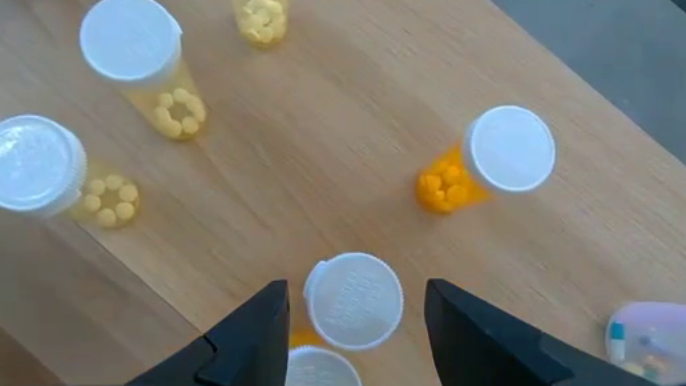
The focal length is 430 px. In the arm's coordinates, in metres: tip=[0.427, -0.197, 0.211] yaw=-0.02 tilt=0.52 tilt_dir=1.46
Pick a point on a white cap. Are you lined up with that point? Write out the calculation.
White cap: at (352, 300)
Going straight down, the gripper lands at: (362, 295)
Offset right in the picture ≈ -0.002 m
Offset up in the picture ≈ -0.001 m
Picture right, in the arm's axes = (cos(yaw), sin(yaw)) = (cos(-0.02), sin(-0.02)) = (1.000, -0.020)
Picture up, in the arm's axes = (-sin(yaw), cos(yaw)) = (0.020, 1.000)
Move = offset right × picture right + offset up × picture up = -0.002 × (1.000, -0.020) + (-0.001) × (0.020, 1.000) = (-0.002, -0.001) m
Target = tip + move = (0.427, -0.197) + (-0.002, -0.001) = (0.425, -0.198) m
Distance to move = √((-0.002)² + (-0.001)²) = 0.002 m
Lined up (within 0.02 m)? 0.002 < 0.02, so yes
